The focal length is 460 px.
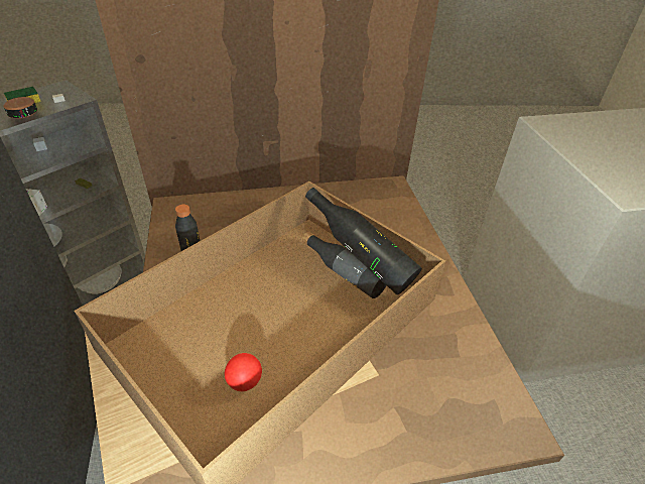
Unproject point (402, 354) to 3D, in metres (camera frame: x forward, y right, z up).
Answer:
(0.919, 0.159, -0.225)

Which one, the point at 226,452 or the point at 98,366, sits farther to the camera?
the point at 98,366

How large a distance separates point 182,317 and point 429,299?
1.745ft

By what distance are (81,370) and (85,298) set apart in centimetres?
54.9

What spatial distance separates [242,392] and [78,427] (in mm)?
862

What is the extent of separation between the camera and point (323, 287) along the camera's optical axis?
104.1 centimetres

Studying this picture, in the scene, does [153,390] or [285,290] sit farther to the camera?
[285,290]

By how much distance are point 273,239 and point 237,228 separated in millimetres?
142

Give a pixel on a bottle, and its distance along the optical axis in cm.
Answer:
[368,244], 94.8 cm

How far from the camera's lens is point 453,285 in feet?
3.49

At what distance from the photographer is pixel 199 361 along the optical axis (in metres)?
0.89

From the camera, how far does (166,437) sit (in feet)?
2.32

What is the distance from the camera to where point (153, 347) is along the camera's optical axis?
2.974ft

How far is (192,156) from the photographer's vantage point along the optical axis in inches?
48.03

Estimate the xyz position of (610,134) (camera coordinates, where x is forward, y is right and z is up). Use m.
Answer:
(1.479, 0.913, 0.340)

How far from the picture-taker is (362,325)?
38.00 inches

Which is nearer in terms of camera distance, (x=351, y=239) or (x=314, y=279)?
(x=351, y=239)

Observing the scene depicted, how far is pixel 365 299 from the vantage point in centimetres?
101.8
